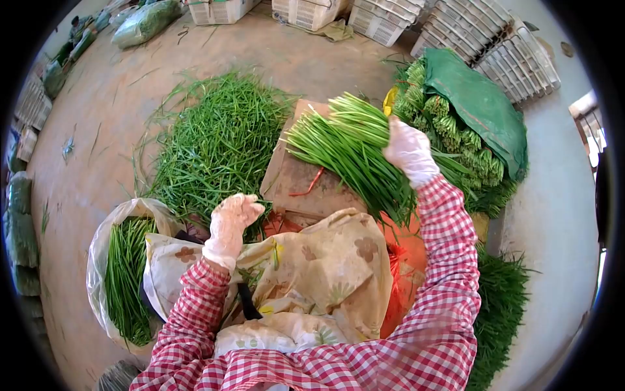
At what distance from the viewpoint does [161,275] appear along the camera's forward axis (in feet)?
1.032

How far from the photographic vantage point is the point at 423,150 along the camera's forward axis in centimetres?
29.5

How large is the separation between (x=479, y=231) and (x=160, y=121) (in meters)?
2.041

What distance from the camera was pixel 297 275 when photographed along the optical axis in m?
0.450

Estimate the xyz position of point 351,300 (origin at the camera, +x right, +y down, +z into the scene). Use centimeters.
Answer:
(8.6, 20.1, 34.7)

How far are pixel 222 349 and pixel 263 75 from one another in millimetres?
1171

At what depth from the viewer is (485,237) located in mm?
932

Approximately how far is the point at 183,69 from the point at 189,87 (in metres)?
0.189

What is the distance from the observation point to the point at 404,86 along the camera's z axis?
0.925 meters

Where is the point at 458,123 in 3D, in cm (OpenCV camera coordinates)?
(80.7, -39.2, 77.6)

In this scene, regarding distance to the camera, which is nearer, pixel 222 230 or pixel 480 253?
pixel 222 230

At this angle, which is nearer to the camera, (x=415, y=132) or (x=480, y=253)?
(x=415, y=132)

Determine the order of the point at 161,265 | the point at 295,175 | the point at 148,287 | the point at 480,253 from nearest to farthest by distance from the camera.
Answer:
1. the point at 148,287
2. the point at 161,265
3. the point at 295,175
4. the point at 480,253

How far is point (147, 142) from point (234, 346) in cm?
104.6

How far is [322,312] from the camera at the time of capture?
0.371m

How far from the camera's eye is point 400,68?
0.997 meters

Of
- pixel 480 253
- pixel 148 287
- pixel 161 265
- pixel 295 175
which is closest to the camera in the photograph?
pixel 148 287

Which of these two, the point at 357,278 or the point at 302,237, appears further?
the point at 302,237

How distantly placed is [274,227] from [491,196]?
54.74 inches

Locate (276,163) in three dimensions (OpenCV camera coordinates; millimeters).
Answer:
(-107, -120, 687)

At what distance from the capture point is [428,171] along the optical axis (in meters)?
0.281

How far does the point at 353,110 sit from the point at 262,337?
399 mm

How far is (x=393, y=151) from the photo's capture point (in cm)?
32.2
